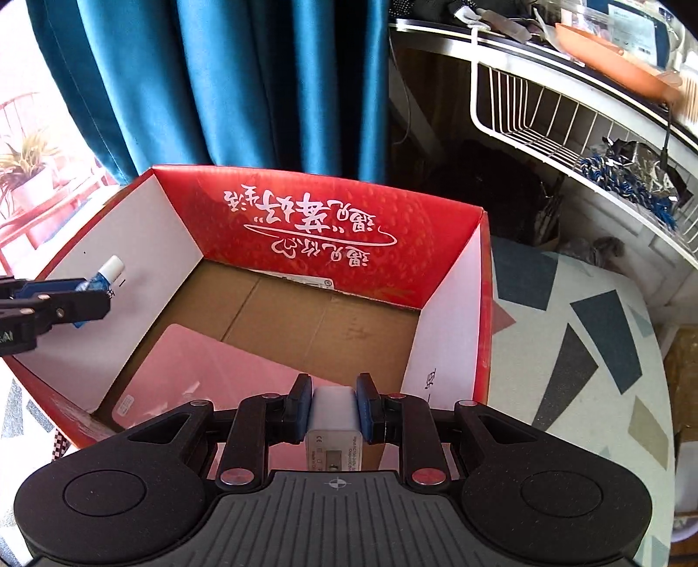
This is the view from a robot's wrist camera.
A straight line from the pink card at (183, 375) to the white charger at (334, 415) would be seven inches long.
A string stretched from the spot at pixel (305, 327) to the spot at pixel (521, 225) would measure twenty-one inches.
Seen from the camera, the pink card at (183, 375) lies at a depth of ten inches.
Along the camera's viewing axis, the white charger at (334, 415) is four inches out.
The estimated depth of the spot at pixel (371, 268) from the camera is ten inches.
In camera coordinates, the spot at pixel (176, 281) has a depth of twelve inches.
